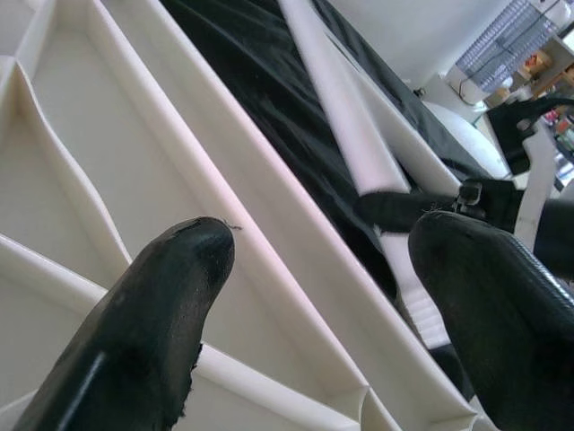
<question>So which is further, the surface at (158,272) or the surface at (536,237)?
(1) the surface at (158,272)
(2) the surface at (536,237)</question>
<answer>(2)</answer>
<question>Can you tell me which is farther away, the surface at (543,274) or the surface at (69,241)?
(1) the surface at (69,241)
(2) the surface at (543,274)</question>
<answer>(1)</answer>
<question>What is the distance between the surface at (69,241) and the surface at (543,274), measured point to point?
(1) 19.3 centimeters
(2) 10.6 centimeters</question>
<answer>(1)</answer>
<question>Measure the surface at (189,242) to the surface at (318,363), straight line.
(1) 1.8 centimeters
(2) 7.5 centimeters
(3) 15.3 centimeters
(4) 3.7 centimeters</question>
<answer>(3)</answer>
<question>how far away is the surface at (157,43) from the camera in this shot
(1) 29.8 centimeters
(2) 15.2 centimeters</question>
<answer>(1)</answer>
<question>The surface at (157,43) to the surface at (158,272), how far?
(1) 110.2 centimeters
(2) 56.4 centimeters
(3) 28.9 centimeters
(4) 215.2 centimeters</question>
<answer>(3)</answer>
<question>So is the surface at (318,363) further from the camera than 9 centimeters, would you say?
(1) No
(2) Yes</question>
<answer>(2)</answer>
